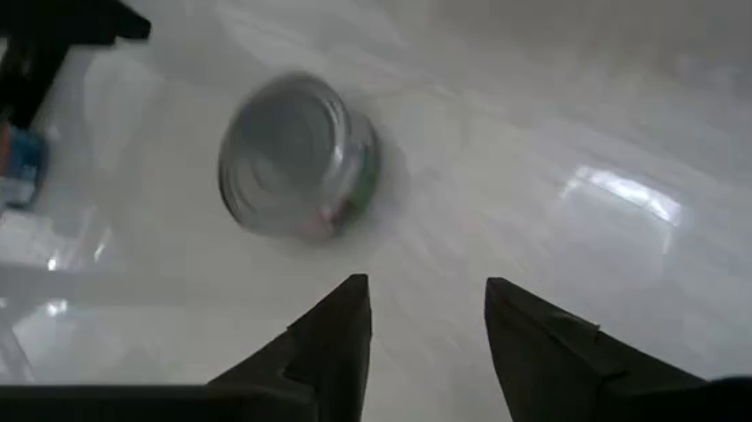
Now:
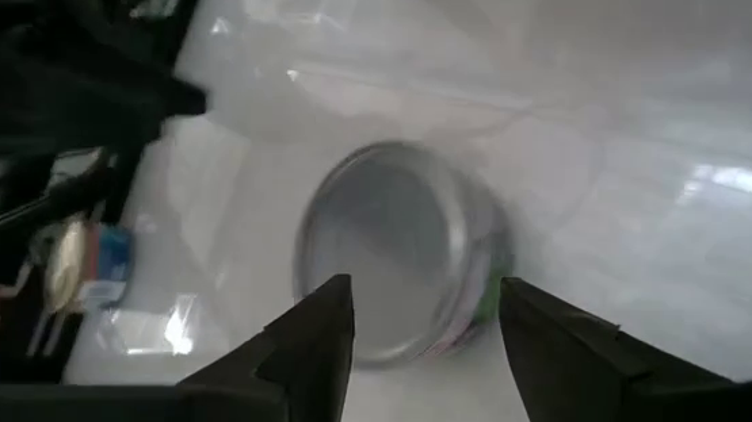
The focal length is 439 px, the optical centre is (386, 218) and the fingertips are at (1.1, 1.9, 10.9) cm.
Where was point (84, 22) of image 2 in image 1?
out of view
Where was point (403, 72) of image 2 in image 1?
[318, 34]
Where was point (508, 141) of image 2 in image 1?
[400, 106]
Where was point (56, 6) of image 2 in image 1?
out of view
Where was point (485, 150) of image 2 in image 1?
[377, 106]
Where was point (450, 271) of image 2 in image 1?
[334, 172]
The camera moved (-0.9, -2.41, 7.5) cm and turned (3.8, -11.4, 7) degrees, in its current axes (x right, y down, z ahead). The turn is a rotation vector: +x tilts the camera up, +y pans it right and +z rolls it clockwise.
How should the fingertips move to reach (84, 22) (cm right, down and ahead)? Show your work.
Match in image 1: out of view, so can't triangulate
Depth by eye ≈ 18.3 cm
Right of the camera ≈ -12.8 cm
Down from the camera ≈ -8.3 cm
From the fingertips = (right, down, depth) - fingertips = (-12.8, -8.3, 18.3) - (1.1, 1.9, 10.9) = (-13.9, -10.2, 7.4) cm
If I closed now, would that point be between the fingertips? no
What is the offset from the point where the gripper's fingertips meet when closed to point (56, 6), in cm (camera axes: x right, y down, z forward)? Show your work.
Match in image 1: out of view, so can't triangulate
Depth by eye ≈ 18.0 cm
Right of the camera ≈ -13.7 cm
Down from the camera ≈ -8.8 cm
From the fingertips = (right, down, depth) - fingertips = (-13.7, -8.8, 18.0) - (1.1, 1.9, 10.9) = (-14.8, -10.7, 7.1) cm
If I closed now, would that point be between the fingertips? no
